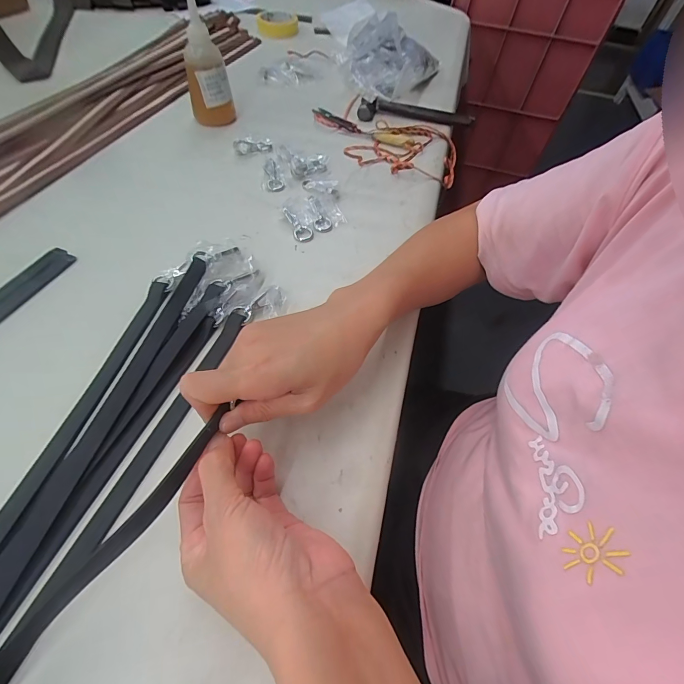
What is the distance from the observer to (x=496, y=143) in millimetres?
1373

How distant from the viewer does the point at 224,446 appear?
230 millimetres

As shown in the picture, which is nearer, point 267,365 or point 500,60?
point 267,365

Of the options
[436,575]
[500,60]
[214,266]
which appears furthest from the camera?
[500,60]

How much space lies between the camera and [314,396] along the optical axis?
24.4cm

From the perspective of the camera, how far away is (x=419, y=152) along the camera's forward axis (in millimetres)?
570

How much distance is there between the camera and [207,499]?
199 millimetres

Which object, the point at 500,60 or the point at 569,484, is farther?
the point at 500,60

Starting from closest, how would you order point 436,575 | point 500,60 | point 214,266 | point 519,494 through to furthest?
point 519,494 < point 436,575 < point 214,266 < point 500,60

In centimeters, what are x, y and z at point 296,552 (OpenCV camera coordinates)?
(-2.3, 10.3, 17.8)

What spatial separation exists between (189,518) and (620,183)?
35.0cm

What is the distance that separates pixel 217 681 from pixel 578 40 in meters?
1.645

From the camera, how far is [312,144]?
1.881ft

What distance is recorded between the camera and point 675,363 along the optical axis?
0.567ft

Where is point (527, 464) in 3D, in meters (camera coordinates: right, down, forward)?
(0.125, 0.082, 0.245)

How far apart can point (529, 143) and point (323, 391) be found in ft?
5.051

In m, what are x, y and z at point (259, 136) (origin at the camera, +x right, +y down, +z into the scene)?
(-0.126, -0.312, 0.554)

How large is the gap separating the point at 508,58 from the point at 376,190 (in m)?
1.125

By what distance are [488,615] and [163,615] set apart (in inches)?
8.95

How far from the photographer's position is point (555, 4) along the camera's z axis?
1.120 metres

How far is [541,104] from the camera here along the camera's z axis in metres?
1.266

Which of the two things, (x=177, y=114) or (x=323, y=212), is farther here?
(x=177, y=114)

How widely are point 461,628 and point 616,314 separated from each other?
26.5 centimetres
